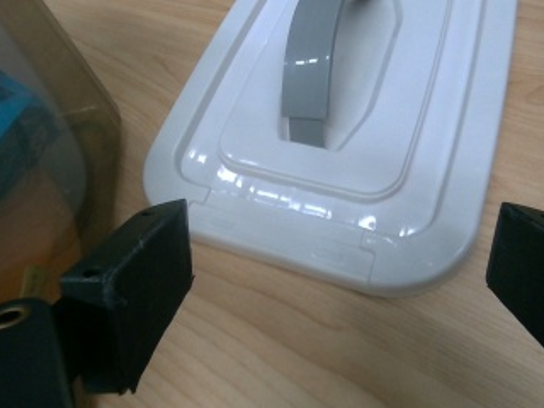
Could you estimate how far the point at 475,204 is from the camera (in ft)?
0.51

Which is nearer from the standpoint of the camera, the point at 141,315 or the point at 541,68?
the point at 141,315

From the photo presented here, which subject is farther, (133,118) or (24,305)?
(133,118)

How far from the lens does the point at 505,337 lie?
13.8 cm

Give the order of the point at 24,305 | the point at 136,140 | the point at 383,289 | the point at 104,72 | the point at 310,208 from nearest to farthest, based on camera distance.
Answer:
1. the point at 24,305
2. the point at 383,289
3. the point at 310,208
4. the point at 136,140
5. the point at 104,72

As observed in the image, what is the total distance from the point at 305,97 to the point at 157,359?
13.6 cm

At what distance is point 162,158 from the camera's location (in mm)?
201

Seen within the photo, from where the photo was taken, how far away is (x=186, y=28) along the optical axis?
0.26m

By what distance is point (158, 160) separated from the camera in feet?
0.66

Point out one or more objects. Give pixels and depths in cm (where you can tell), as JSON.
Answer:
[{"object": "grey handle", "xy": [313, 58], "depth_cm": 16.9}, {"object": "bin wall", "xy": [45, 128]}, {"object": "lid", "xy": [385, 145], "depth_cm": 17.7}]

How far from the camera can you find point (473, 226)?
15.0 cm

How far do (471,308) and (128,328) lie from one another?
0.13 metres

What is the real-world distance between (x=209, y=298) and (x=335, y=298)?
5.8 centimetres

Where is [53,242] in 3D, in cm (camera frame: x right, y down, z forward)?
(-9.0, 1.6, 16.0)

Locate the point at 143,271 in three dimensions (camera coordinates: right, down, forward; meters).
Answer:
(-0.026, 0.014, 0.077)

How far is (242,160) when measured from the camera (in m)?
0.19

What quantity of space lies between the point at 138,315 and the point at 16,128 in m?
0.12

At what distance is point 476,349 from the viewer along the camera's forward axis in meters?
0.14
